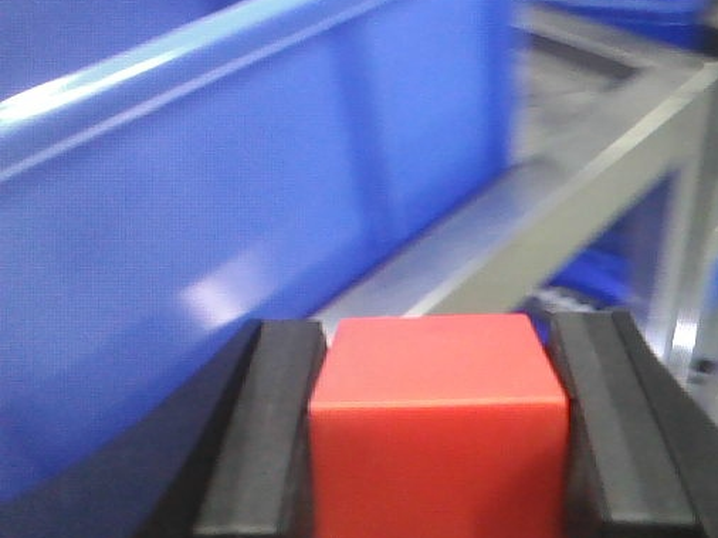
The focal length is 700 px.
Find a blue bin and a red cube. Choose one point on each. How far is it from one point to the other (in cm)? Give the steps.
Blue bin: pixel (213, 146), depth ≈ 26.6 cm
Red cube: pixel (437, 445), depth ≈ 9.0 cm
Offset in the image plane ≈ 9.8 cm
Depth offset = 26.6 - 9.0 = 17.6 cm
Straight-line distance = √(offset in the image plane² + depth offset²) = √(9.8² + 17.6²) = 20.1 cm
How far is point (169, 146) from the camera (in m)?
0.252
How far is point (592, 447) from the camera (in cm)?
8.1
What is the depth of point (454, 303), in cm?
34.7
